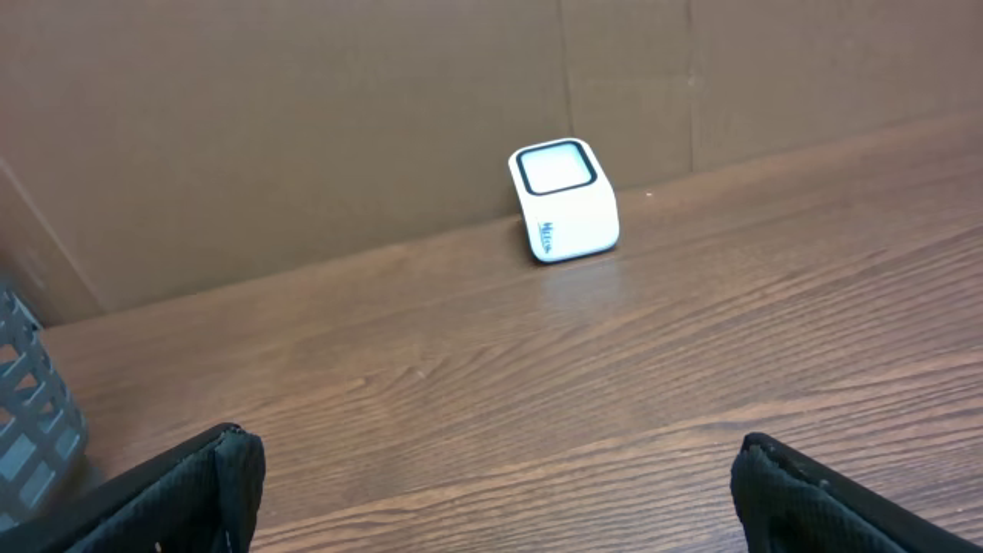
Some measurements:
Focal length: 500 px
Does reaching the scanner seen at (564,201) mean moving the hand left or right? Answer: right
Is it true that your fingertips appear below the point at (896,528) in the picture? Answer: no
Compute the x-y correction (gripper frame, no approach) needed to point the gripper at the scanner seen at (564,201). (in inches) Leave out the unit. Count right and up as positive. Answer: [2.6, -2.9]
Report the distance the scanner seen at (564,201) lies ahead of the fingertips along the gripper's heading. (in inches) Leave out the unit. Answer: 15.5
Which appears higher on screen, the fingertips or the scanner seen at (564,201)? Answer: the scanner seen at (564,201)
